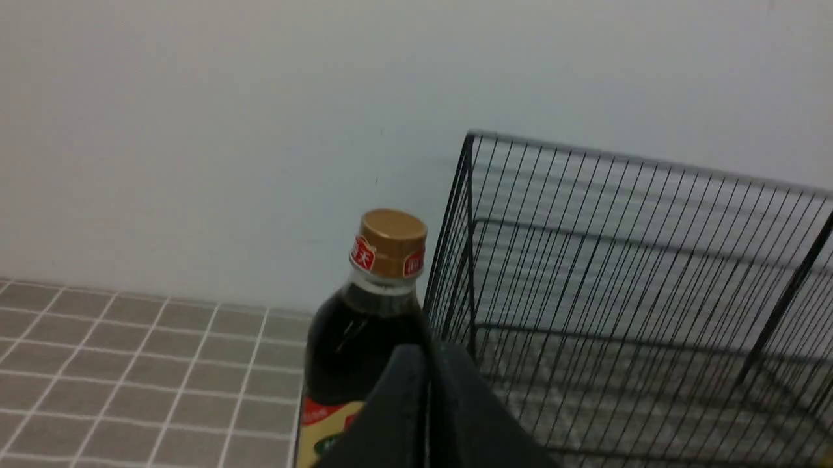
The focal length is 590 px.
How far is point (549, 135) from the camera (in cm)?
55.6
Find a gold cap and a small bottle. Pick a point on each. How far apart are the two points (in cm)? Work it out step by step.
Gold cap: at (388, 247), depth ≈ 27.3 cm
Small bottle: at (366, 322), depth ≈ 29.0 cm
Offset across the image ≈ 3.9 cm
Depth offset = 29.0 - 27.3 = 1.7 cm
Total distance = sqrt(offset across the image^2 + depth offset^2) = sqrt(3.9^2 + 1.7^2) = 4.3 cm
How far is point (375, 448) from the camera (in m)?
0.078
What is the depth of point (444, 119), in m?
0.544
